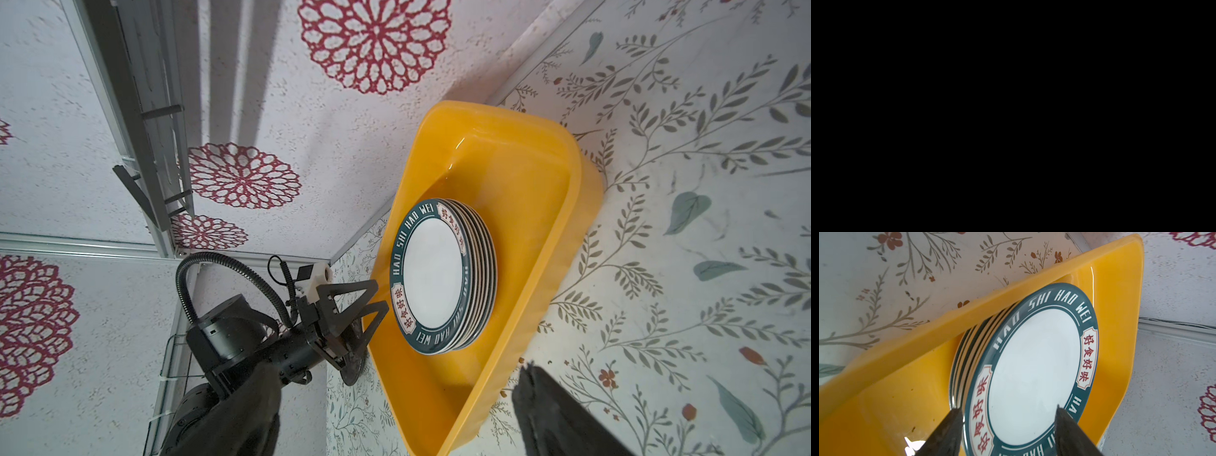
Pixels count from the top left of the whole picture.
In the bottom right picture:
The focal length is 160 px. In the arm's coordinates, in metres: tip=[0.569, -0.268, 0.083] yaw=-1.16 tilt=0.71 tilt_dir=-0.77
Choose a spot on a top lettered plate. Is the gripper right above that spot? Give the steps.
Top lettered plate: pixel (1036, 376)
Spot straight below the gripper: (980, 392)
Gap right in the picture ≈ 0.067 m
Gap up in the picture ≈ -0.015 m, ignoring height (the point only appears above the landing spot because of the viewpoint)
Picture right, in the arm's axes = (cos(yaw), sin(yaw)) = (cos(-1.16), sin(-1.16)) = (0.399, -0.917)
Picture up, in the arm's axes = (-sin(yaw), cos(yaw)) = (0.917, 0.399)
Move = gap right * picture right + gap up * picture up = 0.067 * (0.399, -0.917) + (-0.015) * (0.917, 0.399) = (0.013, -0.067) m
New position = tip + move = (0.569, -0.268) + (0.013, -0.067) = (0.582, -0.335) m
Distance to move = sqrt(0.013^2 + (-0.067)^2) = 0.068 m
Lined up (within 0.02 m)? 0.068 >= 0.02, so no
